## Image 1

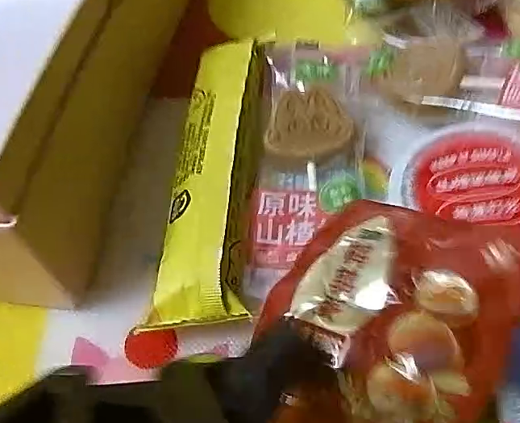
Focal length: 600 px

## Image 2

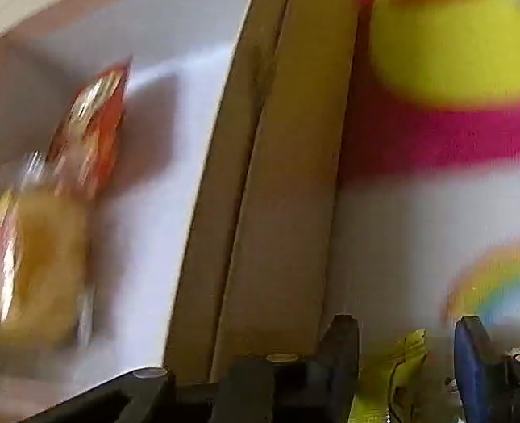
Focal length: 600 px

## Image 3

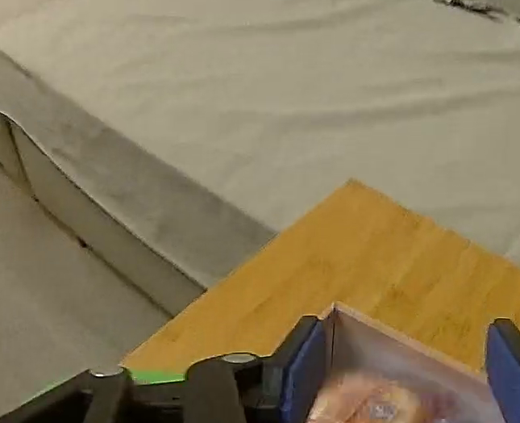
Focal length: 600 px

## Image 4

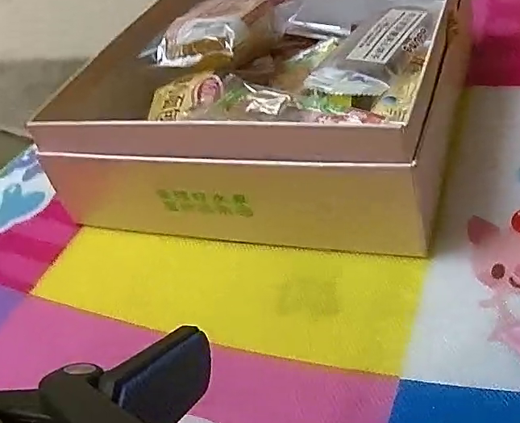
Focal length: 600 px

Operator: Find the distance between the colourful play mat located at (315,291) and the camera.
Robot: The colourful play mat located at (315,291) sits about 25.2 centimetres away.
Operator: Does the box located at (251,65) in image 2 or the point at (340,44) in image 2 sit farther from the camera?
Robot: The point at (340,44) in image 2 is further.
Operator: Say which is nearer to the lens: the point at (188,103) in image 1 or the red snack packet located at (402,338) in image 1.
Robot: The red snack packet located at (402,338) in image 1.
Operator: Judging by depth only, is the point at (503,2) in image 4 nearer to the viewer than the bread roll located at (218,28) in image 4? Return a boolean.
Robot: false
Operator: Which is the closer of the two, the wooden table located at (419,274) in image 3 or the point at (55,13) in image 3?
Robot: The closer one is the wooden table located at (419,274) in image 3.
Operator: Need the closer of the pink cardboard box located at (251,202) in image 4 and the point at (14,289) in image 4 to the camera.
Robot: Looks like the pink cardboard box located at (251,202) in image 4.
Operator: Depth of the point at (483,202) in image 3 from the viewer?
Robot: I'd estimate 56.8 centimetres.
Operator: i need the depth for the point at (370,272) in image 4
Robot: Depth: 25.1 centimetres.
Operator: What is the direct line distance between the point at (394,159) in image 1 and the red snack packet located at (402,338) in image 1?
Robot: roughly 9.3 centimetres
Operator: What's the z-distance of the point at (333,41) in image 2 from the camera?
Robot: Around 23.0 centimetres.
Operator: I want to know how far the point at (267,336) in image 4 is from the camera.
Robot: Around 24.1 centimetres.
